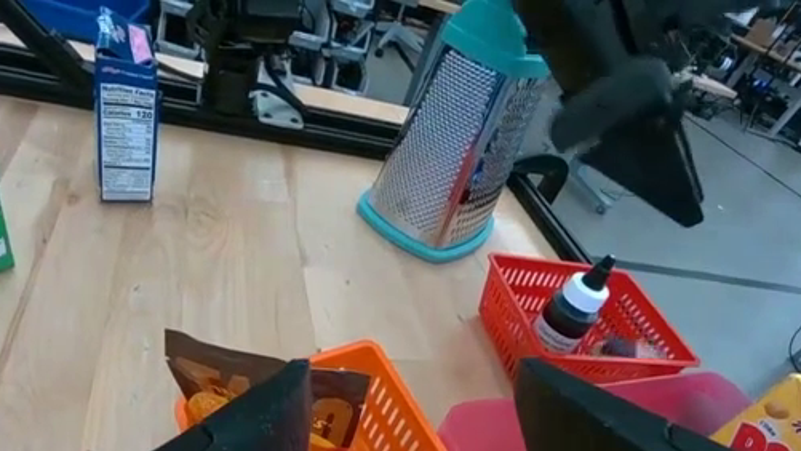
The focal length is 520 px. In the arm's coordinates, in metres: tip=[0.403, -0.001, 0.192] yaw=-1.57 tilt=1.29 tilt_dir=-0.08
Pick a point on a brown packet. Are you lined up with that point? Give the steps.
Brown packet: at (224, 376)
Where the gripper would land if lowered straight down: below the picture
Error right in the picture: about -0.044 m
Error up in the picture: about 0.063 m
Picture right, in the arm's axes = (cos(yaw), sin(yaw)) = (cos(-1.57), sin(-1.57)) = (0.001, -1.000)
Picture up, in the arm's axes = (-sin(yaw), cos(yaw)) = (1.000, 0.001)
Move = error right * picture right + error up * picture up = -0.044 * (0.001, -1.000) + 0.063 * (1.000, 0.001) = (0.063, 0.044) m
Goal = tip + move = (0.403, -0.001) + (0.063, 0.044) = (0.466, 0.043) m
Length of the move = sqrt(0.063^2 + 0.044^2) = 0.077 m
Lined up (within 0.02 m)? 0.077 >= 0.02, so no
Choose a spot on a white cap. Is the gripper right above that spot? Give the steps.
White cap: at (576, 304)
Where the gripper would land if lowered straight down: below the picture
Error right in the picture: about 0.167 m
Error up in the picture: about 0.200 m
Picture right, in the arm's axes = (cos(yaw), sin(yaw)) = (cos(-1.57), sin(-1.57)) = (0.001, -1.000)
Picture up, in the arm's axes = (-sin(yaw), cos(yaw)) = (1.000, 0.001)
Move = error right * picture right + error up * picture up = 0.167 * (0.001, -1.000) + 0.200 * (1.000, 0.001) = (0.200, -0.167) m
Goal = tip + move = (0.403, -0.001) + (0.200, -0.167) = (0.603, -0.168) m
Length of the move = sqrt(0.200^2 + (-0.167)^2) = 0.261 m
Lined up (within 0.02 m)? 0.261 >= 0.02, so no
